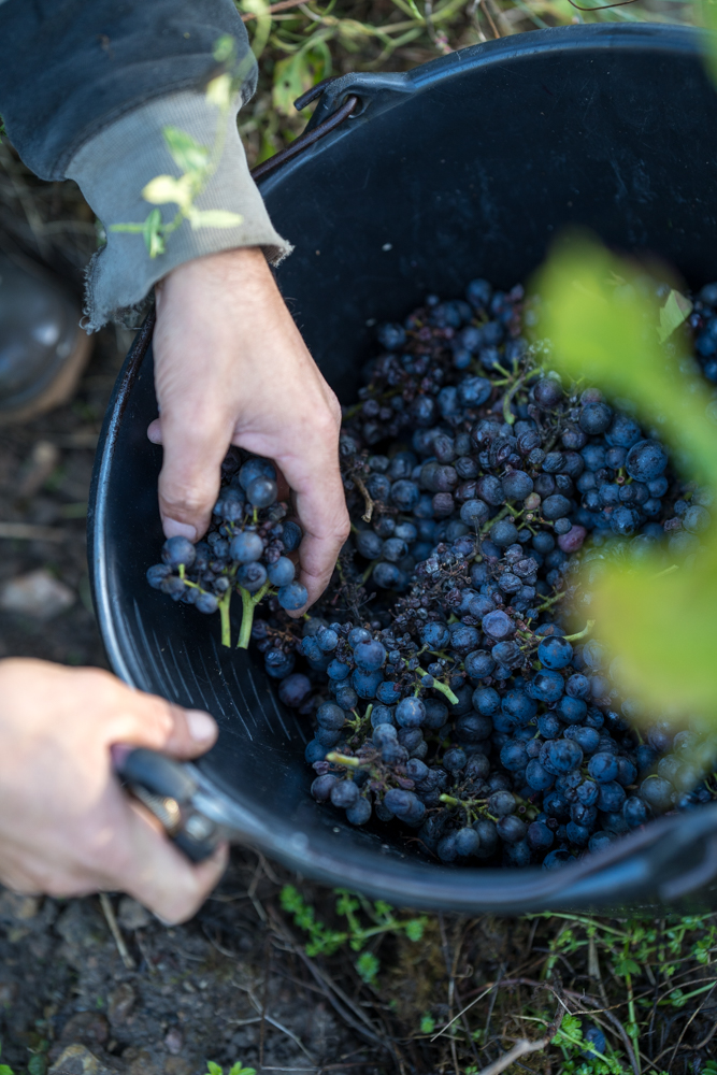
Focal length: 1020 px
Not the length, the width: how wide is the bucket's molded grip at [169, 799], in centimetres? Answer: ~2.5 cm.
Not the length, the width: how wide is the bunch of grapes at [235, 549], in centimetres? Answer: ~8.2 cm.
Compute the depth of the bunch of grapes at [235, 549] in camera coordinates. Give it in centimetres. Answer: ~56.7 cm.
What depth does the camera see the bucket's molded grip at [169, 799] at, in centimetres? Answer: ~46.3 cm.
